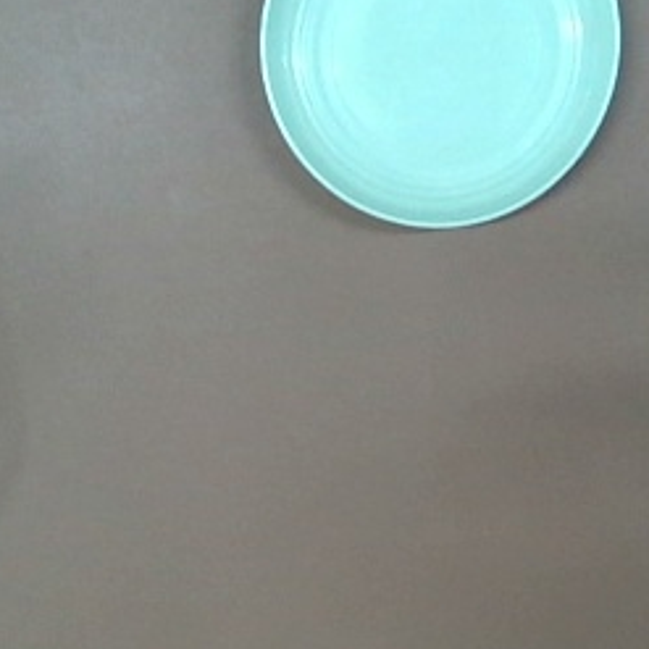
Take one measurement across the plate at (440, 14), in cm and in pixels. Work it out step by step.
True size ≈ 19.8 cm
Opposite edges: (261, 40), (618, 40)
Apparent size = 618 - 261 = 357 px
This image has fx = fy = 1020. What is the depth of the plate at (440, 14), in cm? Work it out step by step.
Distance = focal length × true size / apparent size = 1020 × 19.8 / 357 = 56.6 cm
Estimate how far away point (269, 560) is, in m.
0.650
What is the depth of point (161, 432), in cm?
63.3
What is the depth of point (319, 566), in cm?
65.0
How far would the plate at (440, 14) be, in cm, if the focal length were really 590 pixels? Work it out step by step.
Distance = focal length × true size / apparent size = 590 × 19.8 / 357 = 32.7 cm
